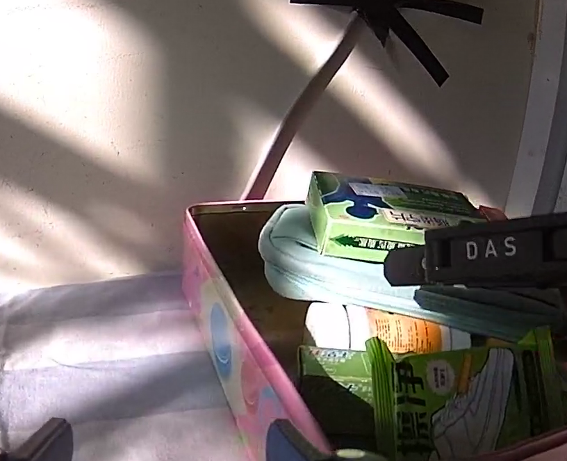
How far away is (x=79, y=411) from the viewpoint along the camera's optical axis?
0.884ft

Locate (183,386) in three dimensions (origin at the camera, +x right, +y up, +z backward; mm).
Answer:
(-61, -97, -306)

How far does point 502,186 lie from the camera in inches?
24.65

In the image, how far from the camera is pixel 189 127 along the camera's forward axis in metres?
0.424

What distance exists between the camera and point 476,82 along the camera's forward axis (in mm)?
543

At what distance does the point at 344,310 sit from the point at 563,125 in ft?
1.464

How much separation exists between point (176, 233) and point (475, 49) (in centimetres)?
38.3

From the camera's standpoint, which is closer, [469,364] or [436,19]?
[469,364]

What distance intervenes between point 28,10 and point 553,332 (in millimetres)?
435

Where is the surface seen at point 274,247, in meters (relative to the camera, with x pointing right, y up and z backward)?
(-0.006, -0.011, -0.337)

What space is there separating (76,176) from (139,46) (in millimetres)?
119

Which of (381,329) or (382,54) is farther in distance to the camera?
(382,54)

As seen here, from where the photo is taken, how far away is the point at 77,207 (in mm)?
406

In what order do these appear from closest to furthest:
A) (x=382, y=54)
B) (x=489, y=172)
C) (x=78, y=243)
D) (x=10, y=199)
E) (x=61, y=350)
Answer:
(x=61, y=350)
(x=10, y=199)
(x=78, y=243)
(x=382, y=54)
(x=489, y=172)

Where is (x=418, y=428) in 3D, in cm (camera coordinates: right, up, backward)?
(6.7, -8.9, -22.5)

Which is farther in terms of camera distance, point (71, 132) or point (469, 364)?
point (71, 132)

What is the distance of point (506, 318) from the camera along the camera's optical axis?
0.988 feet

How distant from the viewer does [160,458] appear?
0.809 feet

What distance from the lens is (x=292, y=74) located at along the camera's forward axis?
44.6 cm

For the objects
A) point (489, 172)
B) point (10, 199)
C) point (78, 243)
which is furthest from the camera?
point (489, 172)

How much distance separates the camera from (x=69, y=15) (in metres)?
0.345

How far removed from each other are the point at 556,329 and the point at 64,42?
407 mm

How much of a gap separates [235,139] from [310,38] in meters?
0.115
